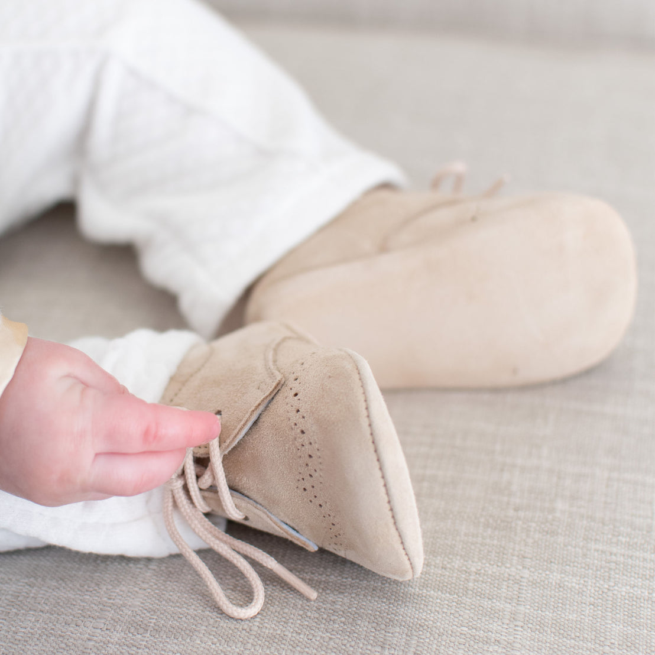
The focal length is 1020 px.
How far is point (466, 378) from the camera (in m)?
0.31
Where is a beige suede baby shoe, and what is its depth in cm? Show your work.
Pixel: (460, 287)
Opposite edges: (253, 287), (636, 285)
Size in pixels = sqrt((636 - 253)^2 + (287 - 285)^2) = 383 px
Physical size ≈ 11.2 cm
Depth = focal length * physical size / size in pixels = 1020 * 11.2 / 383 = 29.8 cm
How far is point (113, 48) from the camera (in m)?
0.32
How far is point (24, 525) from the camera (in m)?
0.25
